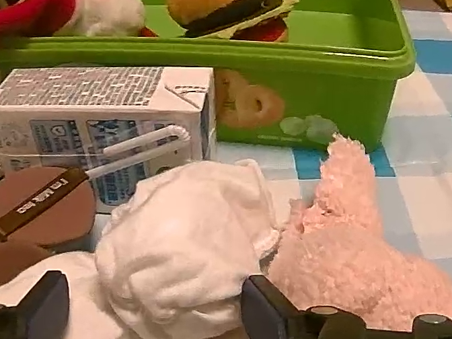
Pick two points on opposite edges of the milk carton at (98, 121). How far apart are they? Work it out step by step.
Actual span ≈ 6.8 cm
Edge pixels: (98, 66), (99, 205)
Span in the image = √((99 − 98)² + (205 − 66)²) = 139 px
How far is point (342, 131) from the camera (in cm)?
25.8
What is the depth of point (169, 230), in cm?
14.4
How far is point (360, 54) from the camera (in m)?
0.221
